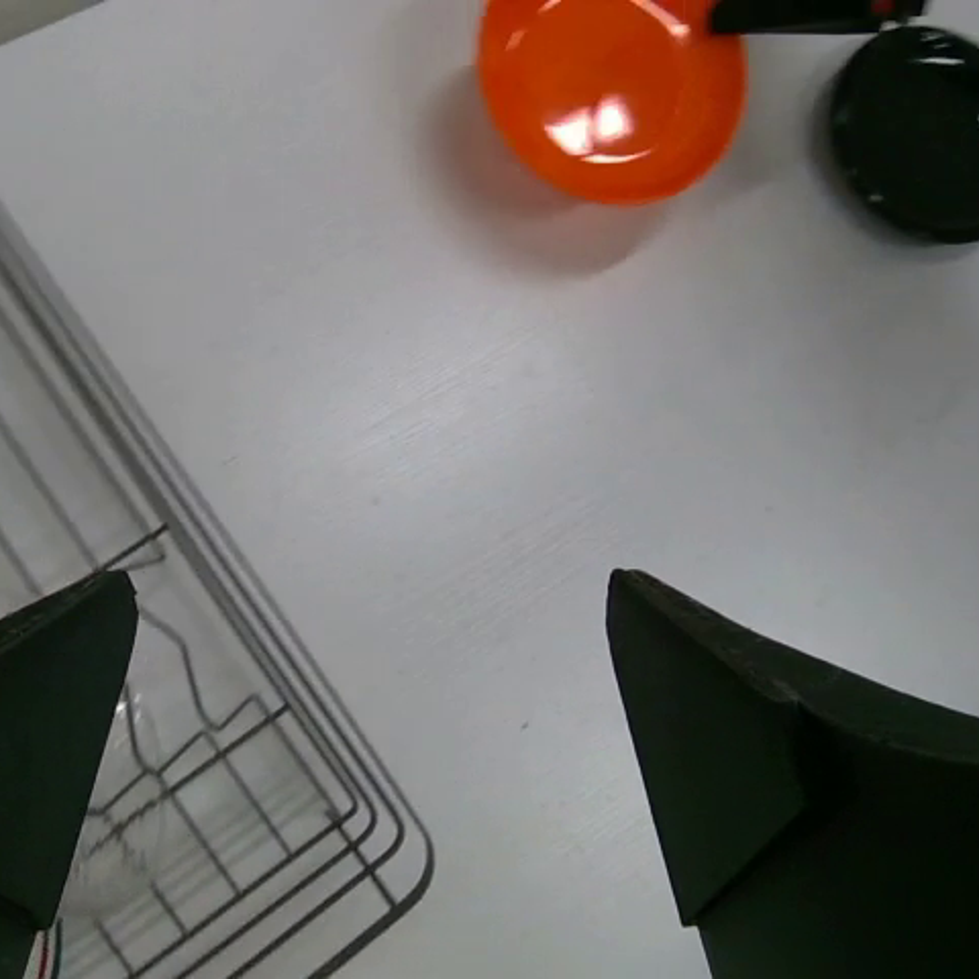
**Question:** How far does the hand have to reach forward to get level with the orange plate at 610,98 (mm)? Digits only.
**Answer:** 380

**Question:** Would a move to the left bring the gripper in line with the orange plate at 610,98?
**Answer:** no

